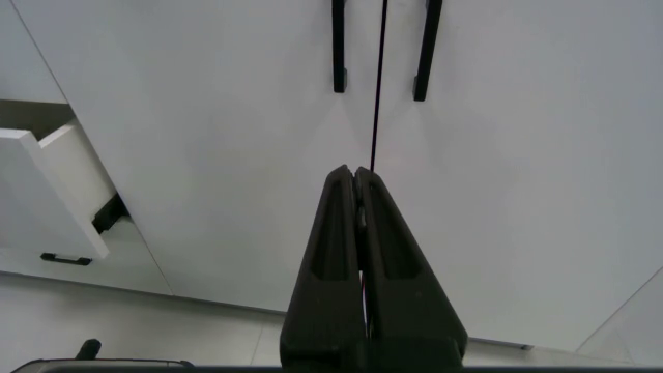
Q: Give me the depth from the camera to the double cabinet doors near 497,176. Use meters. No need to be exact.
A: Around 0.39 m
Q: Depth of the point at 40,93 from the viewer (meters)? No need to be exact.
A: Around 0.42 m
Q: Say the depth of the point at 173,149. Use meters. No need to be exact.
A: Around 0.44 m
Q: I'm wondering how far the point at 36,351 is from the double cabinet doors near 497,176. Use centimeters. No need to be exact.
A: Around 94 cm
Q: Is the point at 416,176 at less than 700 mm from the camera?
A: Yes
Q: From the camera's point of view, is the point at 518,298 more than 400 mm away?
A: Yes
